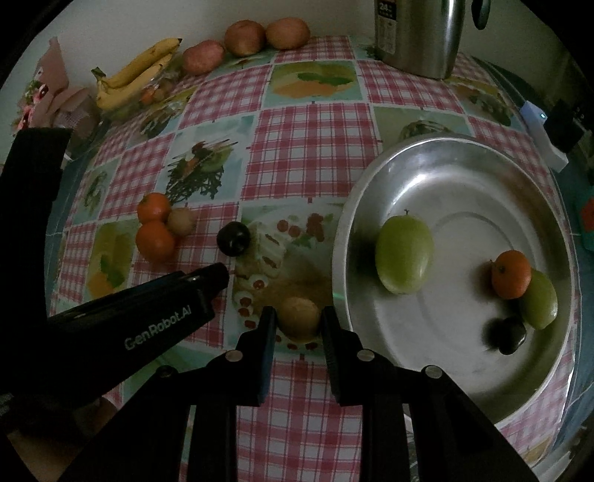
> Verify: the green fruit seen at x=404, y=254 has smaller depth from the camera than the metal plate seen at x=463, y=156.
yes
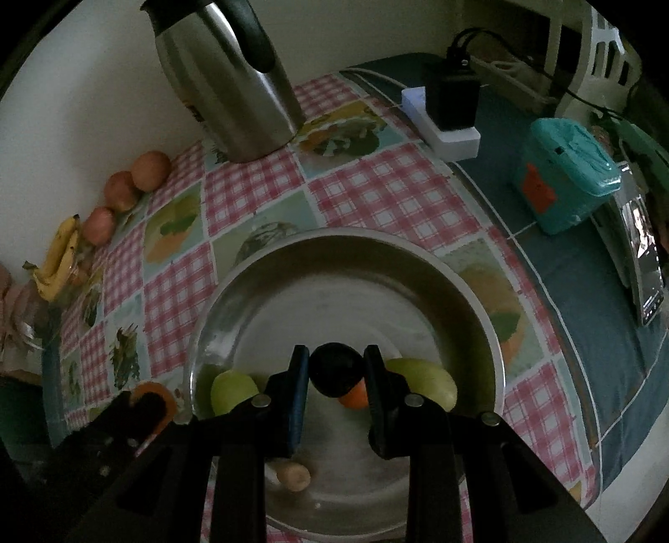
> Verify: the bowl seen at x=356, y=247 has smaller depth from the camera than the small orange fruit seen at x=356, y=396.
no
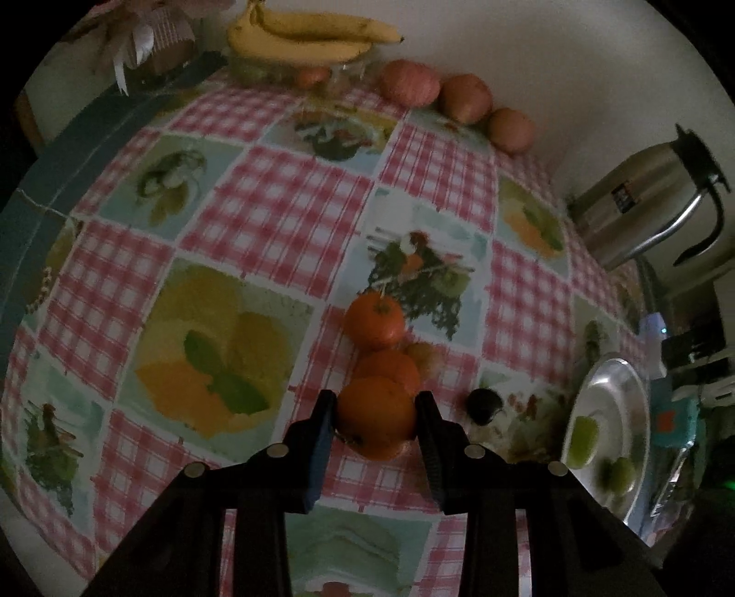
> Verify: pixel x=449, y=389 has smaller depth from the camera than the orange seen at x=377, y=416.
no
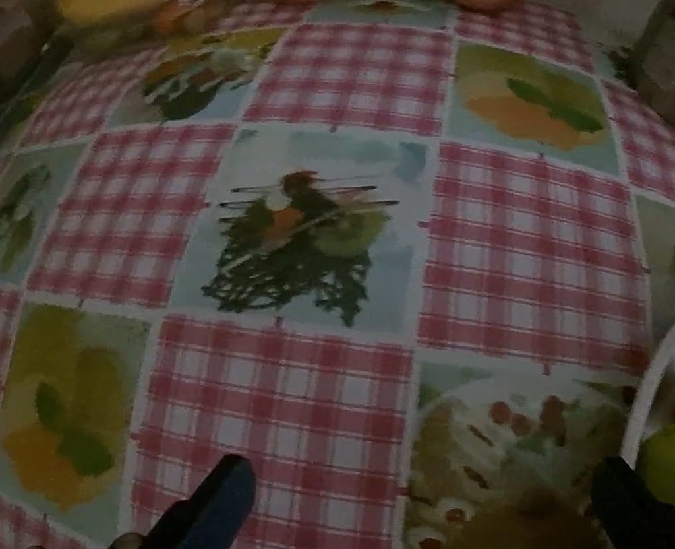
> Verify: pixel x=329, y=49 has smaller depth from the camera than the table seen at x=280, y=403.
no
